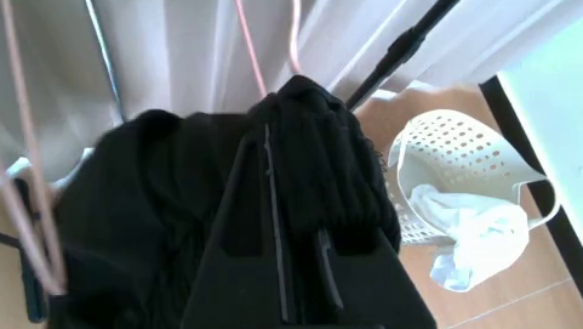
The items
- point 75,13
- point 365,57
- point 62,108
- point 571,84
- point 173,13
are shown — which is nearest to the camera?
point 75,13

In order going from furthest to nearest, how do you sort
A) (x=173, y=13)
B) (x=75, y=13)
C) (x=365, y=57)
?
(x=365, y=57) > (x=173, y=13) > (x=75, y=13)

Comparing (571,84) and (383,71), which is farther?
(571,84)

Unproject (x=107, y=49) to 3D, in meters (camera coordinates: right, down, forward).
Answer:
(-0.314, -0.197, 0.643)

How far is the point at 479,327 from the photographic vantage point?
1364mm

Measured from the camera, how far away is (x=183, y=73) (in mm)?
877

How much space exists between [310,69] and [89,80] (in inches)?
24.30

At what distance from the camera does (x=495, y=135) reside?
1.233m

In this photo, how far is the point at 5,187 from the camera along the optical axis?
102.5cm

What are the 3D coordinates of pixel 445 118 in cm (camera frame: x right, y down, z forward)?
(45.8, -14.0, 123.6)

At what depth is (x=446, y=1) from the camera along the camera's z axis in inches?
19.18

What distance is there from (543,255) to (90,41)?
64.09 inches

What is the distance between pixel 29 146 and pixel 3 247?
426 millimetres

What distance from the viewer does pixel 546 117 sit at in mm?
1484

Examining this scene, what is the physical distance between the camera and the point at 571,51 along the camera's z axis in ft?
4.436

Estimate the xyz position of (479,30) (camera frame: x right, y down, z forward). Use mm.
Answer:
(557, -399, 1224)

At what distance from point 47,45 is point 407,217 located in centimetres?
94.1

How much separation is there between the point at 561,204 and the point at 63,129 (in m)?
1.657

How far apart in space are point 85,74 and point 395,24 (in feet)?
2.443

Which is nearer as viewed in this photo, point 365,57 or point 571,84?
point 365,57

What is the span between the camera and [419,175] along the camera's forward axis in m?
1.453

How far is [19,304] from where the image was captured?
3.305 feet
